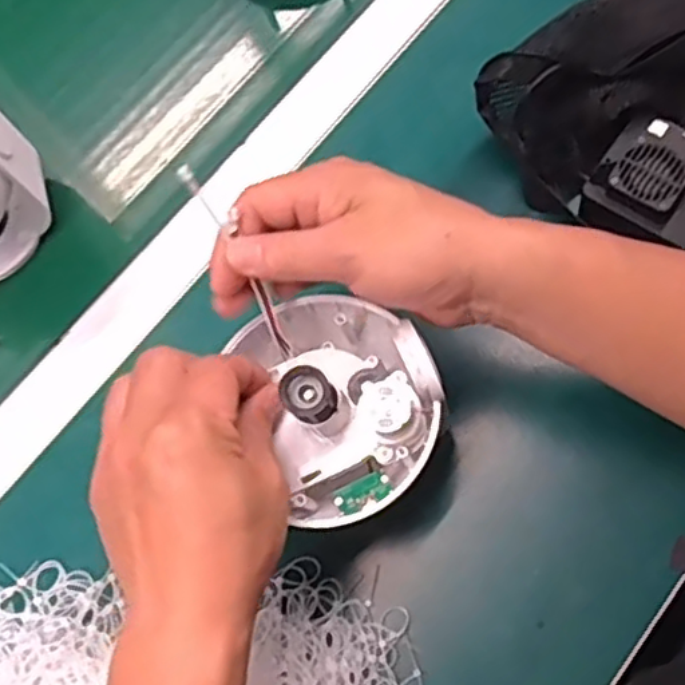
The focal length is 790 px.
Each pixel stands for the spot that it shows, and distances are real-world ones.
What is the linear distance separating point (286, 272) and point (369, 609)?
0.193 m

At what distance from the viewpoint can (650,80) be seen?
0.456 meters

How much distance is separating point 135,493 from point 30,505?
0.186m

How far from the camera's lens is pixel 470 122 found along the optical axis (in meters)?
0.499

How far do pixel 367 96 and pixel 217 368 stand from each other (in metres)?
0.263

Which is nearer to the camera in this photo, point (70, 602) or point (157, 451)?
point (157, 451)

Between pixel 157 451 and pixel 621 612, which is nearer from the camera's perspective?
pixel 157 451

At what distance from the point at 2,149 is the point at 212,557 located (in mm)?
294

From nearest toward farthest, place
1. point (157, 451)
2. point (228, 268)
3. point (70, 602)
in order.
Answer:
point (157, 451)
point (228, 268)
point (70, 602)

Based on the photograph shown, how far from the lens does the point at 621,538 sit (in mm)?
419

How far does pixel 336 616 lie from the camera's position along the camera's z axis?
43.2 centimetres

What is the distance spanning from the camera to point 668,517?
0.419 m

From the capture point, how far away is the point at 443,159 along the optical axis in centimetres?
50.7

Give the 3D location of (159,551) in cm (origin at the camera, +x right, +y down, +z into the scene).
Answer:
(-7.2, 8.5, 33.0)

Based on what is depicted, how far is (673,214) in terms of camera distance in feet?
1.433

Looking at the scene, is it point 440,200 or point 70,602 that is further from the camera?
point 70,602

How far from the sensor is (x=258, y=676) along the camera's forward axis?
41.5 centimetres

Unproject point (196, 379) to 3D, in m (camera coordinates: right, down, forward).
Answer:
(-0.062, 0.017, 0.359)

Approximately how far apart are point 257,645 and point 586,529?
0.191 m

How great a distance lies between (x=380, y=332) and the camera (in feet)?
1.434

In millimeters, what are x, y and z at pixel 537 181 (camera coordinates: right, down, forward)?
(120, -98, 478)

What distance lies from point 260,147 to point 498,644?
0.357 m

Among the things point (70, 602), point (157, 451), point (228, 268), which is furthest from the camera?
point (70, 602)
